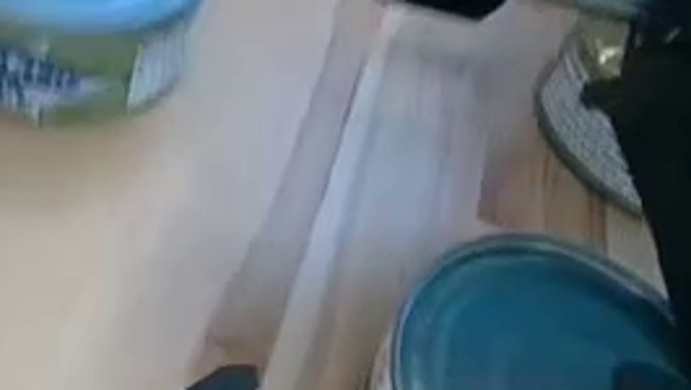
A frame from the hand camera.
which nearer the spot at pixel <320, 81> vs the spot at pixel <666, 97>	the spot at pixel <666, 97>
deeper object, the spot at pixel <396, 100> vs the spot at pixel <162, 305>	the spot at pixel <396, 100>
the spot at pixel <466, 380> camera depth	17.0 cm
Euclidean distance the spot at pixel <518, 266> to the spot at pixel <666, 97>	4.9 cm
